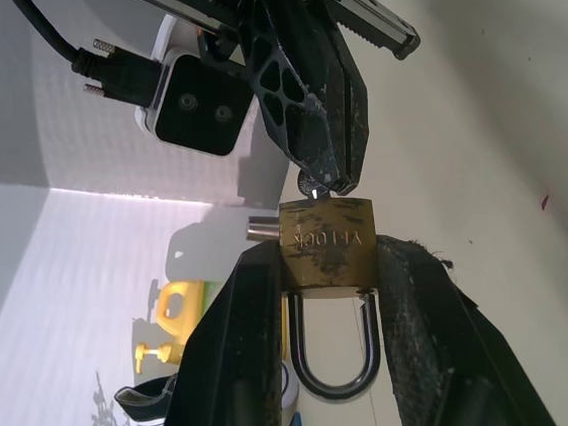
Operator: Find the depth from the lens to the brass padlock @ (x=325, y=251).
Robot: 91 millimeters
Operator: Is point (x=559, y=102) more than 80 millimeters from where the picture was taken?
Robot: Yes
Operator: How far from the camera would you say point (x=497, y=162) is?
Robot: 182 millimeters
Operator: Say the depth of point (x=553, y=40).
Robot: 155 millimeters
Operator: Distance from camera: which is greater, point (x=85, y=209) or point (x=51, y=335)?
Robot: Point (x=85, y=209)
